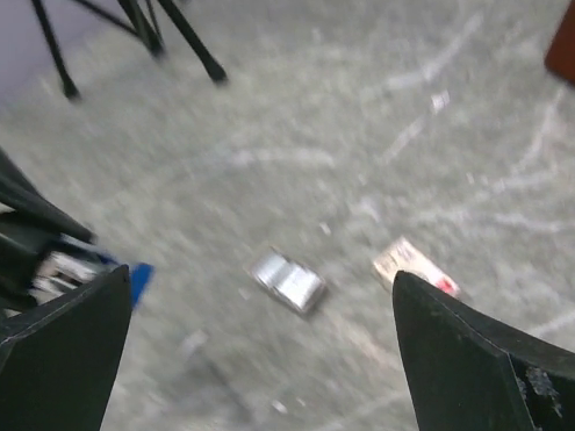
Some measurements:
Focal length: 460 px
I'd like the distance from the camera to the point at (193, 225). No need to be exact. Approx. 0.42 metres.
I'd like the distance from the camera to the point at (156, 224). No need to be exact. Approx. 0.43 metres.
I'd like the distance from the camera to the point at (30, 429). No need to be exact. Approx. 0.09 metres.
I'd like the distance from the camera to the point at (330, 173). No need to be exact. Approx. 0.41 metres.
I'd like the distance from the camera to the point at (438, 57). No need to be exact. Approx. 0.45 metres.
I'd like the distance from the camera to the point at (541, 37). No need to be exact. Approx. 0.43 metres.
